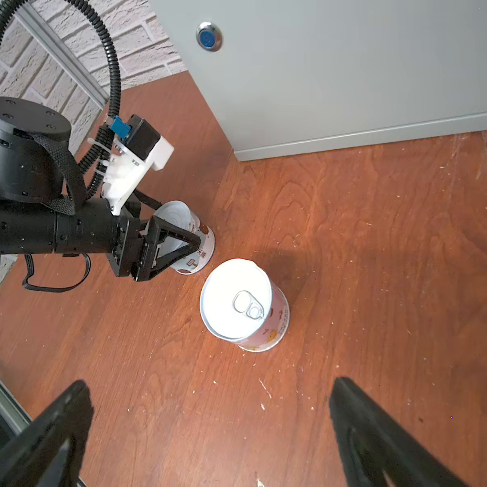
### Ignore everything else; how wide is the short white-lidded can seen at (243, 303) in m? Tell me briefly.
Maybe 0.092 m.

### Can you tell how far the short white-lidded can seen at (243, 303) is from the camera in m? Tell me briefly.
0.256 m.

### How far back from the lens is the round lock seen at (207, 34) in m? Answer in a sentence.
That's 0.268 m.

